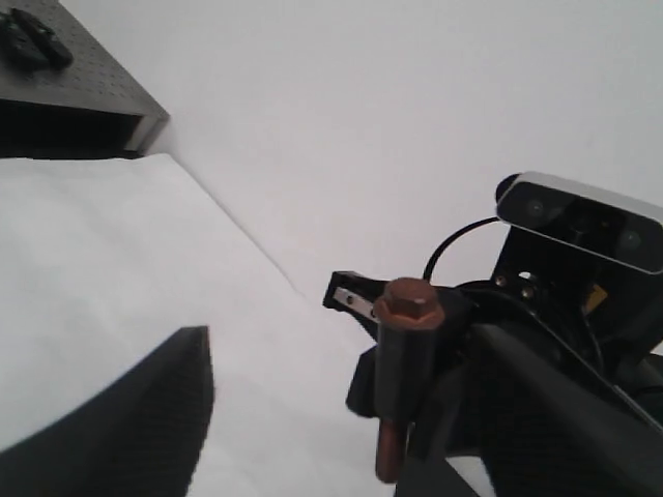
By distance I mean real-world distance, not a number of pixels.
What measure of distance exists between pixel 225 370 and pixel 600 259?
443 mm

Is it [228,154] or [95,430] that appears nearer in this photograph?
[95,430]

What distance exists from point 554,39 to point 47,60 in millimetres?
634

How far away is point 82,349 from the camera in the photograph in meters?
0.457

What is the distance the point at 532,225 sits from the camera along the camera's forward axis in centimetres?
22.5

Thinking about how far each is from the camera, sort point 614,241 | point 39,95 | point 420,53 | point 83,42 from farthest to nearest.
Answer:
point 83,42 → point 420,53 → point 39,95 → point 614,241

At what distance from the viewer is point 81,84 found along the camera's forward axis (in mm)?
710

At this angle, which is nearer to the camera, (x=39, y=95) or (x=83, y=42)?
(x=39, y=95)

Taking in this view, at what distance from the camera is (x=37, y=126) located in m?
0.631

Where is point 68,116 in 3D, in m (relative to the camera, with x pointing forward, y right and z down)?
(0.660, -0.337, -0.141)

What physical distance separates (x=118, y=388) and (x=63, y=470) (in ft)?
0.079

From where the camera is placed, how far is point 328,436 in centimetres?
60.8

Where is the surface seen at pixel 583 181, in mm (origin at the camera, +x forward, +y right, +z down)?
(672, 328, -59)

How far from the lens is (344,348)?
31.33 inches

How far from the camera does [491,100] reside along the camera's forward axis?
689 mm

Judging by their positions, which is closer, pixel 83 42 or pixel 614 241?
pixel 614 241

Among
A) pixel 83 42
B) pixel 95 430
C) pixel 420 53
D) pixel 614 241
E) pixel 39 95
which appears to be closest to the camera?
pixel 95 430

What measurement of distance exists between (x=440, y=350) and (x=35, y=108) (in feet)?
1.937

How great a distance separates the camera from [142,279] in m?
0.581

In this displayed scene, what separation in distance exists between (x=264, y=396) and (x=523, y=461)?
52.7 cm

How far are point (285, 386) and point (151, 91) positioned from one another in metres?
0.535

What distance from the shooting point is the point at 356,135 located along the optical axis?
75.5 centimetres

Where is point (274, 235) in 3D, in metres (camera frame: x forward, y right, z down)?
(0.826, -0.094, 0.014)
